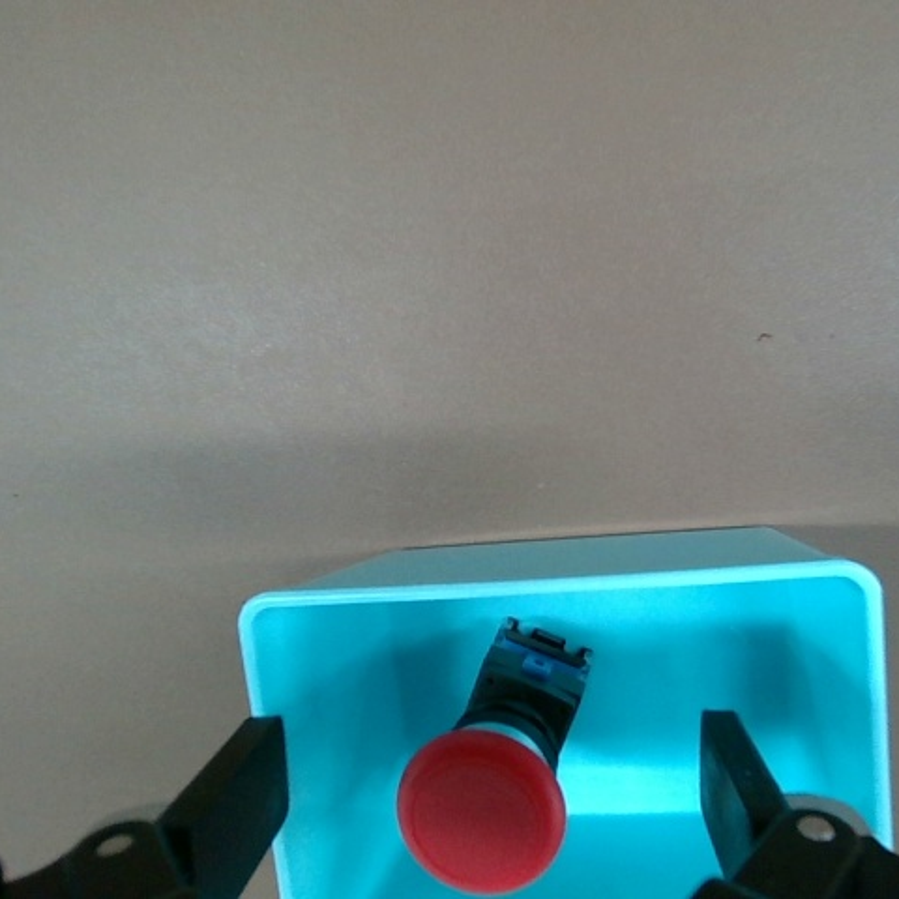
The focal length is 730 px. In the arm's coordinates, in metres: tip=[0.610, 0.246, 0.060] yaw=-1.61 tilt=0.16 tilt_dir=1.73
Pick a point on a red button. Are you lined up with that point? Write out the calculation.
Red button: pixel (480, 810)
Where the gripper would land: (495, 732)
Offset right in the picture ~ -0.001 m
Offset up in the picture ~ -0.013 m
Picture right, in the arm's axes = (cos(yaw), sin(yaw)) = (cos(-1.61), sin(-1.61)) = (-0.039, -0.999)
Picture up, in the arm's axes = (-sin(yaw), cos(yaw)) = (0.999, -0.039)
Move = offset right * picture right + offset up * picture up = -0.001 * (-0.039, -0.999) + (-0.013) * (0.999, -0.039) = (-0.013, 0.002) m
Target = tip + move = (0.610, 0.246) + (-0.013, 0.002) = (0.597, 0.248) m
Distance to move = sqrt((-0.013)**2 + 0.002**2) = 0.013 m
Lined up (within 0.02 m)? 0.013 < 0.02, so yes
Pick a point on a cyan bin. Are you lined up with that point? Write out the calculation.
Cyan bin: pixel (555, 585)
Where the gripper would land: (495, 732)
Offset right in the picture ~ 0.014 m
Offset up in the picture ~ 0.034 m
Picture right, in the arm's axes = (cos(yaw), sin(yaw)) = (cos(-1.61), sin(-1.61)) = (-0.039, -0.999)
Picture up, in the arm's axes = (-sin(yaw), cos(yaw)) = (0.999, -0.039)
Move = offset right * picture right + offset up * picture up = 0.014 * (-0.039, -0.999) + 0.034 * (0.999, -0.039) = (0.033, -0.015) m
Target = tip + move = (0.610, 0.246) + (0.033, -0.015) = (0.643, 0.231) m
Distance to move = sqrt(0.033**2 + (-0.015)**2) = 0.036 m
Lined up (within 0.02 m)? 0.036 >= 0.02, so no
